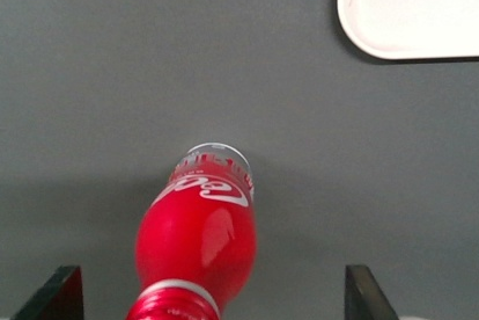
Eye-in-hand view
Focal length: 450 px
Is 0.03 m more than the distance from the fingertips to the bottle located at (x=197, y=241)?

Yep.

